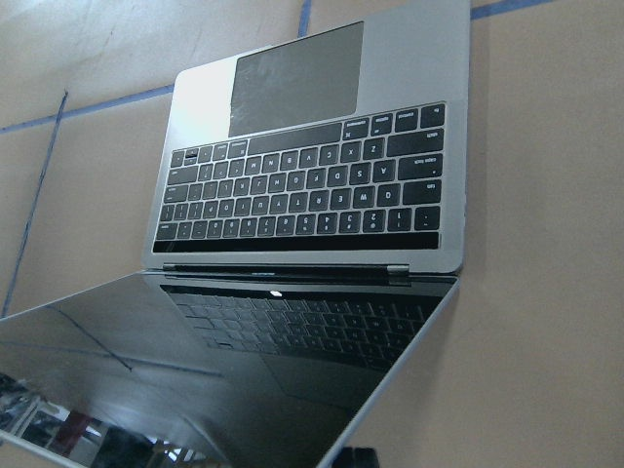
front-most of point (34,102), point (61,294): Point (61,294).
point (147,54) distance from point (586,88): 0.470 m.
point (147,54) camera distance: 0.542 m.
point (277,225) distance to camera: 0.364 m.
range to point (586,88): 0.277 m.
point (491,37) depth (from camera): 0.317 m.
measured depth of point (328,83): 0.376 m.
